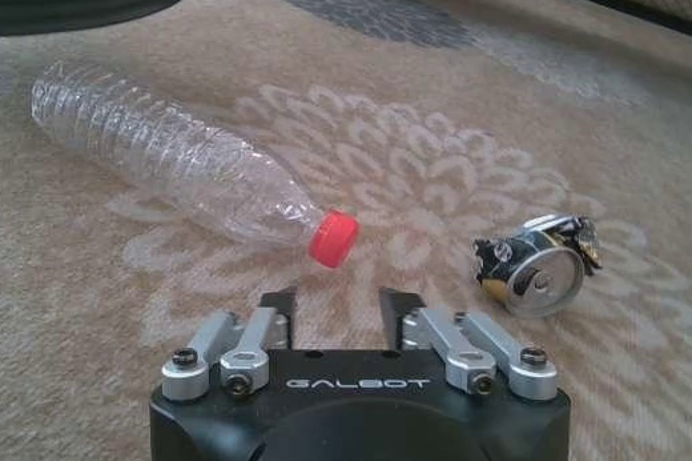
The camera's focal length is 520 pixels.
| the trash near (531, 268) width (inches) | 3 |
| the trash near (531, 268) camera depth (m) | 0.32 |
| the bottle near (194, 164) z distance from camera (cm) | 30 |
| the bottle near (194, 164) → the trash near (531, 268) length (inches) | 8 |
